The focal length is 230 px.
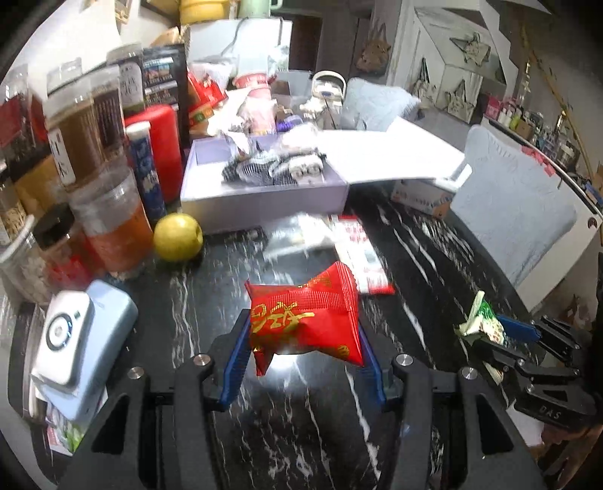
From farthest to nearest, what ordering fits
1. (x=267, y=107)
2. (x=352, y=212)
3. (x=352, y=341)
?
1. (x=267, y=107)
2. (x=352, y=212)
3. (x=352, y=341)

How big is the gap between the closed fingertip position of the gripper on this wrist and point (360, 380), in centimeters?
11.0

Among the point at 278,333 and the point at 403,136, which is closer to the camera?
the point at 278,333

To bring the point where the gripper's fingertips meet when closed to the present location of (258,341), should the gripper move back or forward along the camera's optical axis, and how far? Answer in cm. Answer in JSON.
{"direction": "back", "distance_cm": 3.2}

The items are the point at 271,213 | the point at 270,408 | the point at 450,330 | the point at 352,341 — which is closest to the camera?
the point at 352,341

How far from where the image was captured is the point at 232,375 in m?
0.074

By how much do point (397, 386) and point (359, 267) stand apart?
0.672ft

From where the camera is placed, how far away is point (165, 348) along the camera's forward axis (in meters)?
0.180

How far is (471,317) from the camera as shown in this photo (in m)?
0.143

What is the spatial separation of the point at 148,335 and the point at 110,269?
10.0 centimetres

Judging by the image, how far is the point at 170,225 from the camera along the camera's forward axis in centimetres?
22.1

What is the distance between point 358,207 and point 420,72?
2.154 m

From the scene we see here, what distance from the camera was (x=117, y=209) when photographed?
17.4cm

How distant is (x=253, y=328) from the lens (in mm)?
100

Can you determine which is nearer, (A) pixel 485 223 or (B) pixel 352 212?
(B) pixel 352 212

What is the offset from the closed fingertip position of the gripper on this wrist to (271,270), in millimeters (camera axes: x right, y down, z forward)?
(-32, -17, 132)

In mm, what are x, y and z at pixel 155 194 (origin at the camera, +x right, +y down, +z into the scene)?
(-203, -84, 271)

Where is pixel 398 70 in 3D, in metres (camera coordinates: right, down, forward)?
(0.859, -1.604, 1.398)

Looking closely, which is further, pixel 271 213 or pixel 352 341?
pixel 271 213

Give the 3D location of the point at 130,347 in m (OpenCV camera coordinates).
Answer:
(-0.169, 0.092, 0.171)

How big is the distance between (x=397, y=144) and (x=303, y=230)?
347mm

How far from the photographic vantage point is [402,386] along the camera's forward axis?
0.064m

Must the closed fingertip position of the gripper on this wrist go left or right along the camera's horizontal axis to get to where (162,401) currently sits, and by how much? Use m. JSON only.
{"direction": "left", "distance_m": 0.050}

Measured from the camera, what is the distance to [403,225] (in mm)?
354

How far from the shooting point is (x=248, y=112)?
1.354ft

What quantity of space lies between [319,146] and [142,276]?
34.9 cm

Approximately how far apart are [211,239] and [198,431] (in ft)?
0.871
